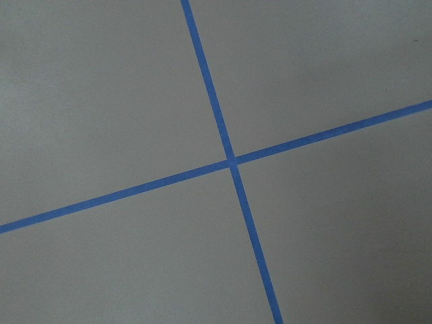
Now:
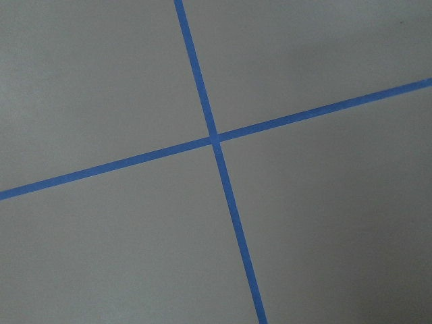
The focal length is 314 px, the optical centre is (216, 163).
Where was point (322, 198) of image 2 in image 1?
[342, 219]
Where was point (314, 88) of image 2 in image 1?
[330, 109]
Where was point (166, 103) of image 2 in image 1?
[183, 128]
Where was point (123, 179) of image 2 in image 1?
[142, 204]
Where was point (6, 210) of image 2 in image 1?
[28, 238]
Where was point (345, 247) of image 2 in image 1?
[366, 267]
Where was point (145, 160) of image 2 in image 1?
[163, 184]
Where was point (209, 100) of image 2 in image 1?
[225, 123]
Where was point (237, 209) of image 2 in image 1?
[256, 232]
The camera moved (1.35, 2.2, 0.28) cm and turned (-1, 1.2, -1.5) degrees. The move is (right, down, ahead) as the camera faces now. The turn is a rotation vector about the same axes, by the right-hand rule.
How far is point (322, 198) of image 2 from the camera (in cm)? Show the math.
In image 1: (342, 219)
Lens distortion: small
Corrected for the turn = (342, 219) rotated by (1, -1.2, 1.5) degrees = (333, 216)
Shift in y = 216 - 198 = 18 px
Pixels from centre = 216 - 163 = 53 px
Depth = (focal length × move down - pixels from centre × move ahead) / shift = (314 × 2.2 - 53 × 0.28) / 18 = (690.8 - 14.84) / 18 = 675.96 / 18 = 37.6 cm
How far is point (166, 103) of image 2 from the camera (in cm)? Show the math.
In image 1: (183, 128)
Lens distortion: small
Corrected for the turn = (183, 128) rotated by (1, -1.2, 1.5) degrees = (177, 121)
Shift in y = 121 - 103 = 18 px
Pixels from centre = 121 - 163 = -42 px
Depth = (focal length × move down - pixels from centre × move ahead) / shift = (314 × 2.2 - (-42) × 0.28) / 18 = (690.8 - (-11.76)) / 18 = 702.56 / 18 = 39.0 cm
